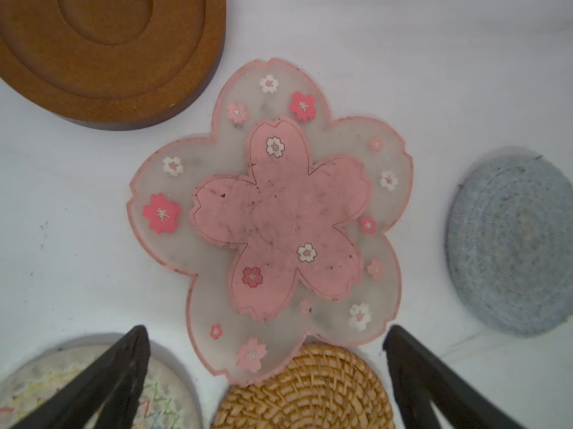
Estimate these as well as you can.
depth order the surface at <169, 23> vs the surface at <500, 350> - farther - the surface at <500, 350>
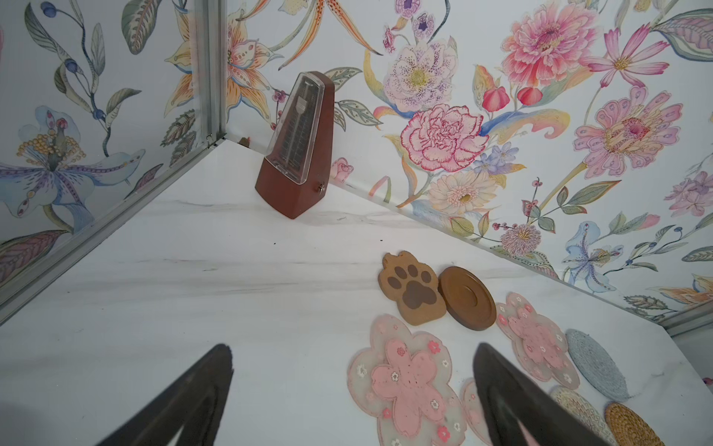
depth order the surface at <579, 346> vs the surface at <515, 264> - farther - the surface at <515, 264>
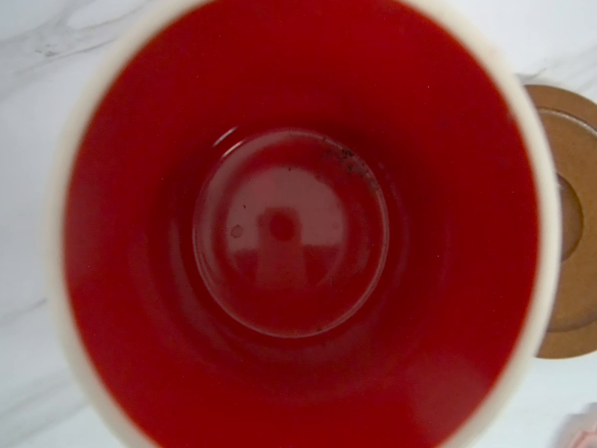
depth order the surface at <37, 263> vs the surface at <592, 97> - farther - the surface at <592, 97>
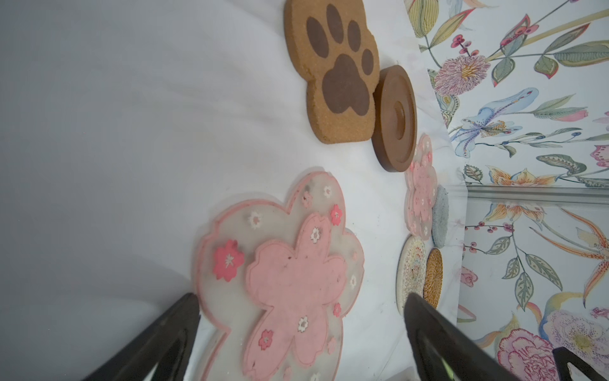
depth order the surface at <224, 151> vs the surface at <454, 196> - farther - the surface at <454, 196>
